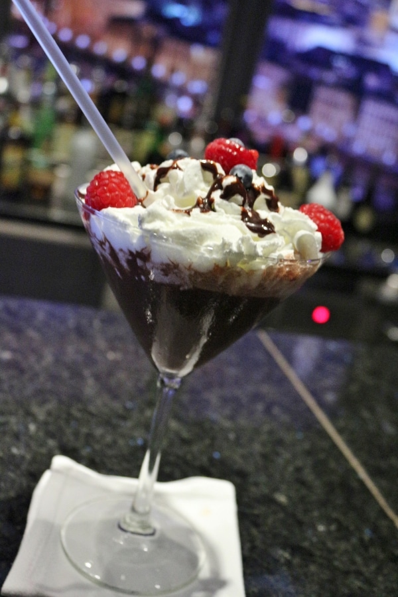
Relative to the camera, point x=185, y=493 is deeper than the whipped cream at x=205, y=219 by 7.7 cm.
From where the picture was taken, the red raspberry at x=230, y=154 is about 46.9 cm away.
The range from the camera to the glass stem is 46.1 cm.
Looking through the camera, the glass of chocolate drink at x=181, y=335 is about 44.8 cm away.
